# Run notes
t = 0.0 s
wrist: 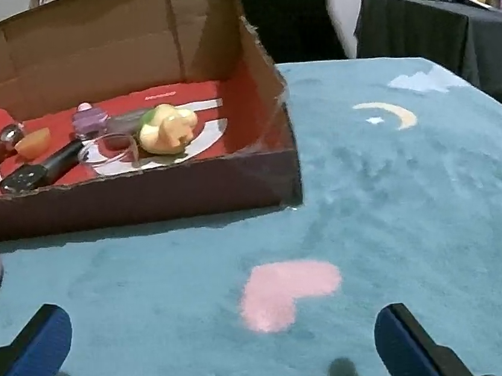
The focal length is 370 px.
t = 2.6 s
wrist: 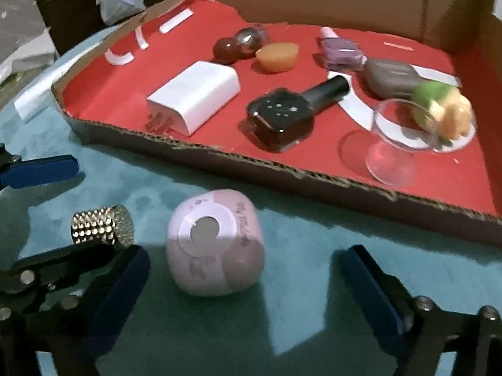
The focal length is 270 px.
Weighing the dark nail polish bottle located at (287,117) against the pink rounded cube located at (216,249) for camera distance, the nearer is the pink rounded cube.
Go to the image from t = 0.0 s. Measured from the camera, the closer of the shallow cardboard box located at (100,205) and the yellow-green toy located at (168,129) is the shallow cardboard box.
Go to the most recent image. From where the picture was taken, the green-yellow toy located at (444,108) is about 5in away.
